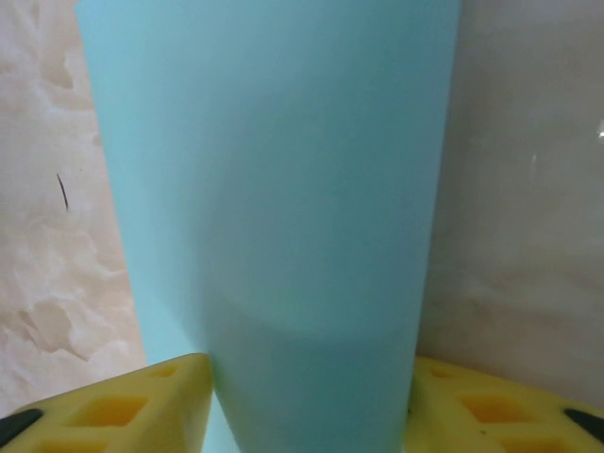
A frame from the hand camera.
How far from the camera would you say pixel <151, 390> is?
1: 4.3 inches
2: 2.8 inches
2
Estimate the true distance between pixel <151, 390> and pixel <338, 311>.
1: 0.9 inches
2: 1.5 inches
2
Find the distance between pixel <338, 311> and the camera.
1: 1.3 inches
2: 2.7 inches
2
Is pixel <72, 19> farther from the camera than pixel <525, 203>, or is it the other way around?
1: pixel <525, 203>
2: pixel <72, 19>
2
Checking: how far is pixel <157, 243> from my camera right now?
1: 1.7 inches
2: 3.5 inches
2
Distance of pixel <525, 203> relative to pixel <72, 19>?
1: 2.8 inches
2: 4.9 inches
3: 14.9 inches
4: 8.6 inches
2
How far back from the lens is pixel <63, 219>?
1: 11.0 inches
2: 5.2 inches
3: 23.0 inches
2
